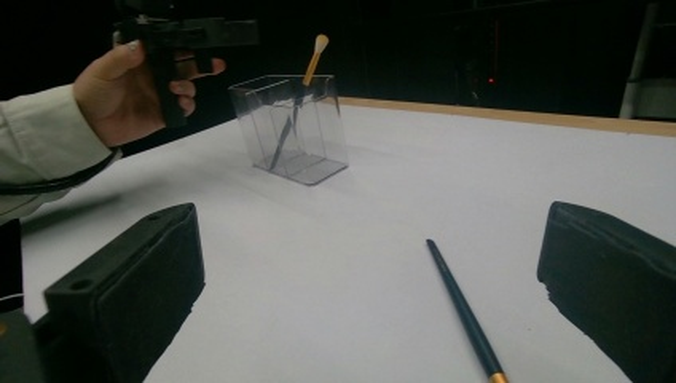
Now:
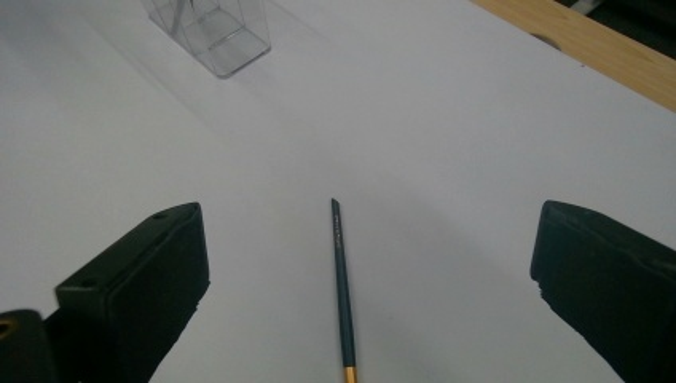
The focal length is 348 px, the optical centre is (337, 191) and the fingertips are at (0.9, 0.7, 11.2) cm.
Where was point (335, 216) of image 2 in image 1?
[433, 250]
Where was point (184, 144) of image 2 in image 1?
[281, 226]
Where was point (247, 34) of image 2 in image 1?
[328, 162]
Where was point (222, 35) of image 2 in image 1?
[308, 165]
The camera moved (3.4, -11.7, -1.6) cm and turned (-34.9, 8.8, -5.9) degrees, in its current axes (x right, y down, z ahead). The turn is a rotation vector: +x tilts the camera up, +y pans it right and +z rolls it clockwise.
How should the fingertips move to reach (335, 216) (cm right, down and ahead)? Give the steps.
Match in image 1: (433, 250)
Lens distortion: small
Corrected for the turn = (433, 250) rotated by (34.9, -8.8, 5.9) degrees = (386, 36)
Disparity in y = 36 - 216 = -180 px
Pixels from centre = 36 - 191 = -155 px
Depth = (focal length × move down - pixels from centre × move ahead) / disparity = (348 × (-11.7) - (-155) × (-1.6)) / (-180) = (-4071.6 - 248) / (-180) = -4319.6 / (-180) = 24.0 cm
Right of the camera = (x - centre x) × depth / focal length = (335 - 337) × 24.0 / 348 = -0.1 cm
Down from the camera = (y - centre y) × depth / focal length = (216 - 191) × 24.0 / 348 = 1.7 cm
From the fingertips = (right, down, depth) - fingertips = (-0.1, 1.7, 24.0) - (0.9, 0.7, 11.2) = (-1.0, 1.0, 12.8) cm
Between the fingers? no
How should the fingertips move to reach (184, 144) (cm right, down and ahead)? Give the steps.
Match in image 1: (281, 226)
Lens distortion: small
Corrected for the turn = (281, 226) rotated by (34.9, -8.8, 5.9) degrees = (218, -18)
Disparity in y = -18 - 144 = -162 px
Pixels from centre = -18 - 191 = -209 px
Depth = (focal length × move down - pixels from centre × move ahead) / disparity = (348 × (-11.7) - (-209) × (-1.6)) / (-162) = (-4071.6 - 334.4) / (-162) = -4406 / (-162) = 27.2 cm
Right of the camera = (x - centre x) × depth / focal length = (184 - 337) × 27.2 / 348 = -12.0 cm
Down from the camera = (y - centre y) × depth / focal length = (144 - 191) × 27.2 / 348 = -3.7 cm
From the fingertips = (right, down, depth) - fingertips = (-12.0, -3.7, 27.2) - (0.9, 0.7, 11.2) = (-12.9, -4.4, 16.0) cm
Between the fingers? no
